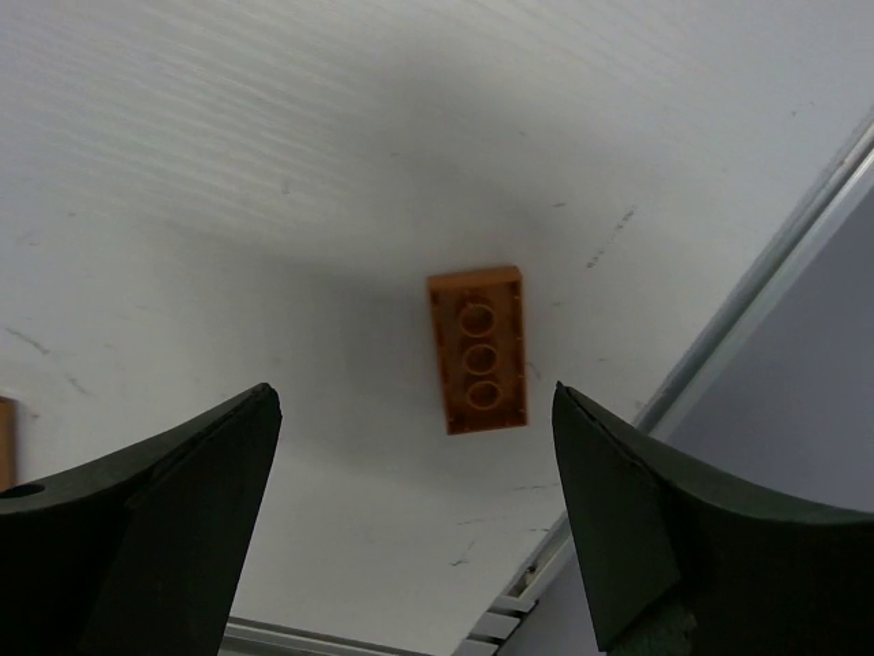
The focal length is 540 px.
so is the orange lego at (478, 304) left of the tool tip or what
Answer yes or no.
no
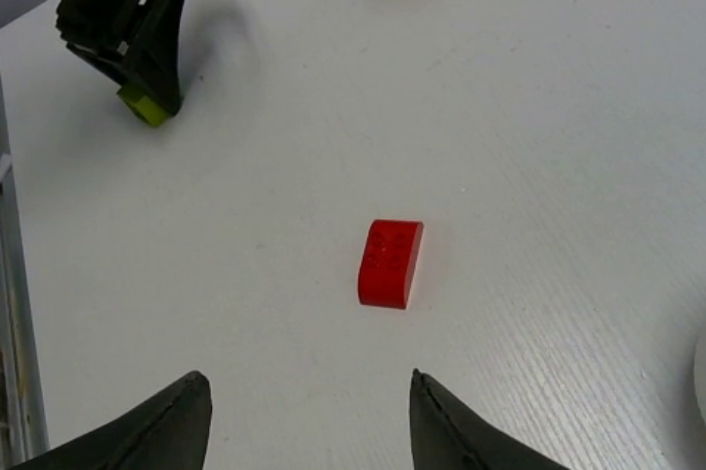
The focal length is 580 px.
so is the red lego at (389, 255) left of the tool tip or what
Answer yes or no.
no
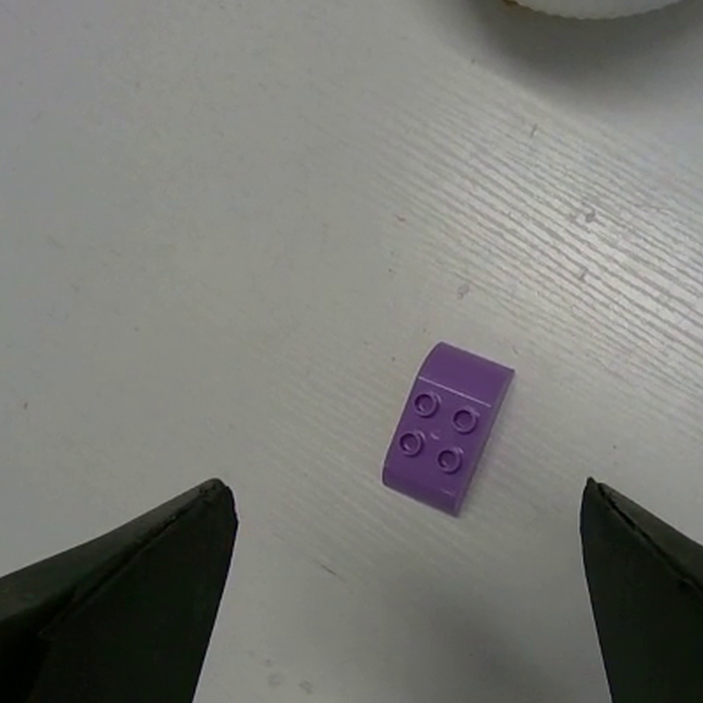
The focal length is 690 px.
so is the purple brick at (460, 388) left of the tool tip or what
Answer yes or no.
no
